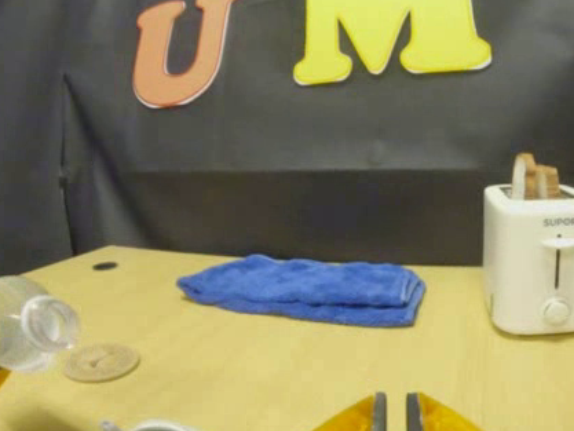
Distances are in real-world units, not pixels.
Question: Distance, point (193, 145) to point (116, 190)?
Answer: 11.9 inches

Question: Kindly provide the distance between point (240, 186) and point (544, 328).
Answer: 24.2 inches

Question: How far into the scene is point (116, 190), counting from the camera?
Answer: 41.7 inches

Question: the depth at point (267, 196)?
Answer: 32.2 inches

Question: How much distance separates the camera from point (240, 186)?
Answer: 33.3 inches

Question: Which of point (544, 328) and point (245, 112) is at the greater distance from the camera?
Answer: point (245, 112)

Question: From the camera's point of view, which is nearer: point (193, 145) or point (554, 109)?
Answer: point (554, 109)

